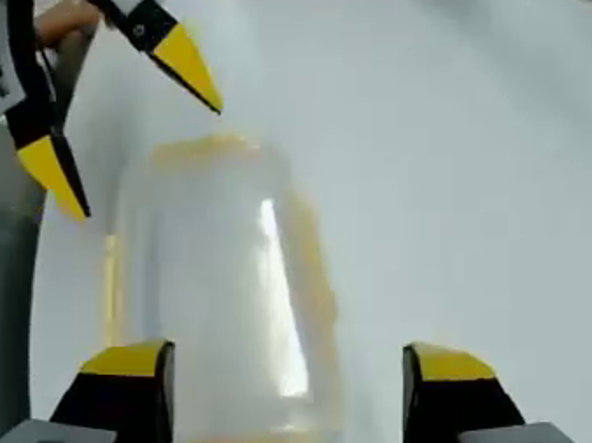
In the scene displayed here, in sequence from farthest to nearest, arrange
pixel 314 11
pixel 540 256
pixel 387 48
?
pixel 314 11 > pixel 387 48 > pixel 540 256

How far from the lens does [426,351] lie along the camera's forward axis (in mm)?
106

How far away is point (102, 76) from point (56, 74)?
33.9 centimetres

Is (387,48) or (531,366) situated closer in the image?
(531,366)

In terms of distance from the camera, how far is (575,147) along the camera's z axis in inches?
12.33

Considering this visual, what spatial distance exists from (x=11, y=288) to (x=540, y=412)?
0.430 metres

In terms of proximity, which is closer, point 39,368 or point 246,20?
point 39,368

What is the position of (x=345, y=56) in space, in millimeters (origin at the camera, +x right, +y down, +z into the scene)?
(55, -176, 369)

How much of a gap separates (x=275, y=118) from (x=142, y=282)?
182 mm

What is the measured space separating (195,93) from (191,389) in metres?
0.177

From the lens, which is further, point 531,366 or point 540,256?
point 540,256

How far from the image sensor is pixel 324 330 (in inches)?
9.19

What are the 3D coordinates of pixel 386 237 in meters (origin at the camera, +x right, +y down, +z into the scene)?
(0.066, 0.012, 0.266)

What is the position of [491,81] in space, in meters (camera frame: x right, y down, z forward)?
(0.225, -0.153, 0.358)

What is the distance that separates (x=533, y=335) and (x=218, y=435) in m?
0.227

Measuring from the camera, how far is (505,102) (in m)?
0.342

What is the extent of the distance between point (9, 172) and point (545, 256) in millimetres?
488

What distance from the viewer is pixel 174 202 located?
28.0 cm

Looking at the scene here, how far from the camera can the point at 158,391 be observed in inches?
3.01

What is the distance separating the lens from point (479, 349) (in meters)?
0.224

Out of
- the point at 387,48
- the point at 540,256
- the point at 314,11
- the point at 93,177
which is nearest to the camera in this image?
the point at 540,256

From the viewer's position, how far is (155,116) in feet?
1.071

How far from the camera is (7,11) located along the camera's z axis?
0.398ft
